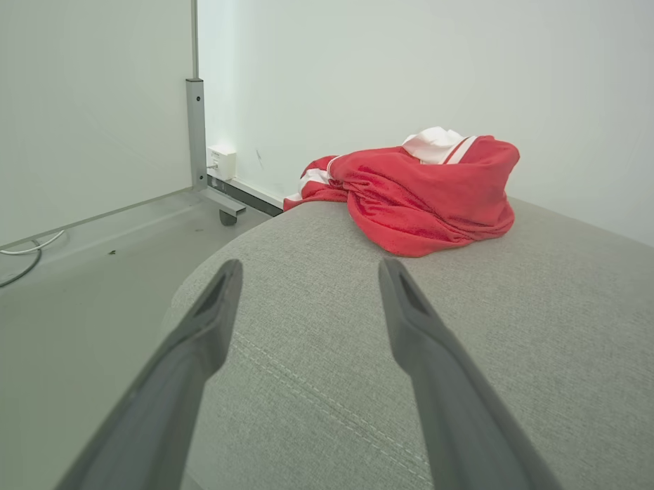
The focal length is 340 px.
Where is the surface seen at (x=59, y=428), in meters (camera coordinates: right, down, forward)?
(-0.406, 0.279, 0.466)

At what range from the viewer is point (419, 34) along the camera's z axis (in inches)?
28.51

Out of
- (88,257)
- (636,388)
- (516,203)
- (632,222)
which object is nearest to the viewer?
(636,388)

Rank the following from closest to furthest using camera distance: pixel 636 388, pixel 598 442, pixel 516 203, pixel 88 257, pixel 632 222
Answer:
pixel 598 442
pixel 636 388
pixel 516 203
pixel 632 222
pixel 88 257

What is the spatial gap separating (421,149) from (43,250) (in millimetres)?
955

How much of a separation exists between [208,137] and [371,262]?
3.351 ft

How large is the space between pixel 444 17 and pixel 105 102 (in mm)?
745

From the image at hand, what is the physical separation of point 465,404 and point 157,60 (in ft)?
3.23

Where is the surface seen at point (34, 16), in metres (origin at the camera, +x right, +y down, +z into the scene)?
(-0.535, -0.422, 0.579)

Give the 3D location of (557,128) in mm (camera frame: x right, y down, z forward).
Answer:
(428, -216, 653)

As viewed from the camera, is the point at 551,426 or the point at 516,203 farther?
the point at 516,203

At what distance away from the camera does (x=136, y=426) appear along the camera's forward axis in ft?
0.19

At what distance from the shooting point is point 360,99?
835mm

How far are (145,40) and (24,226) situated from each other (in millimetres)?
502

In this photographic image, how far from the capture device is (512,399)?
0.23 meters

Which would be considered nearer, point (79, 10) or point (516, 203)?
point (516, 203)

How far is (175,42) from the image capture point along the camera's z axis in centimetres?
82.9

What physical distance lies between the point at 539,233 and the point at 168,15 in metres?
0.90

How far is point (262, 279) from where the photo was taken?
1.030 feet

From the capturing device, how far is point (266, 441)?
0.23 metres

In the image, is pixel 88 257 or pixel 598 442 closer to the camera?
pixel 598 442

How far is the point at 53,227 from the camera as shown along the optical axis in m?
0.75

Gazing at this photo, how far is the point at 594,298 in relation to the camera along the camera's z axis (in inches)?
12.45
